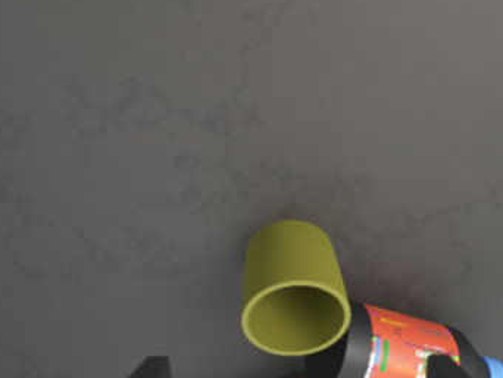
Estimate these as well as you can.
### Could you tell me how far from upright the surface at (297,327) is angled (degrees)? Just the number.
1

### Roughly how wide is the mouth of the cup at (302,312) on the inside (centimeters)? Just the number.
5

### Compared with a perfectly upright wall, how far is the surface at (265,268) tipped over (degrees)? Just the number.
1

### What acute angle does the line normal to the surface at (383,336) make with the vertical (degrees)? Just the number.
71

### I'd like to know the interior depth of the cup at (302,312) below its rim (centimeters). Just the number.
4

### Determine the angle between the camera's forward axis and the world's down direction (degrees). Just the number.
31

